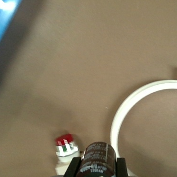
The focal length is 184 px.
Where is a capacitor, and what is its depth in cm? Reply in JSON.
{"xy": [95, 169], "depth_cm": 12.1}
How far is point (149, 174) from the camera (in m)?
0.272
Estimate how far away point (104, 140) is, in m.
0.259
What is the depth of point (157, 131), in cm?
26.1
